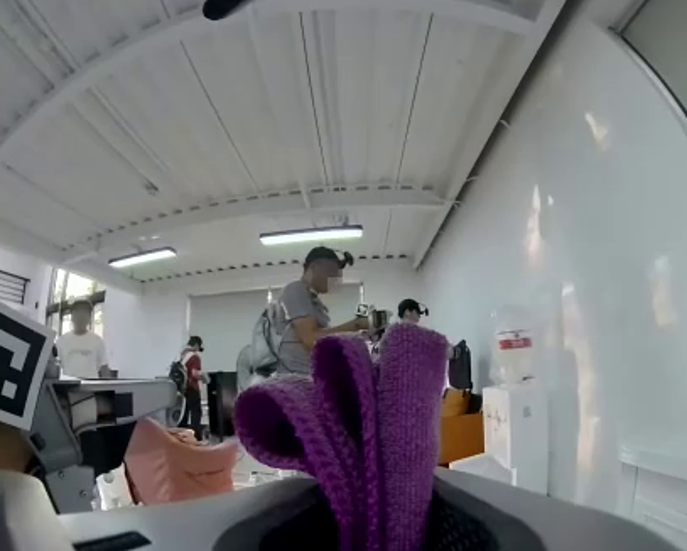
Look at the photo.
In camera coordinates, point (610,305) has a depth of 78 cm.
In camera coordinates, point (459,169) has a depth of 227 cm.
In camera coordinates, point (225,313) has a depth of 424 cm.
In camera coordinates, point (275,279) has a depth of 434 cm.
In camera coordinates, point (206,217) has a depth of 289 cm.
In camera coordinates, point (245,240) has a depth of 375 cm.
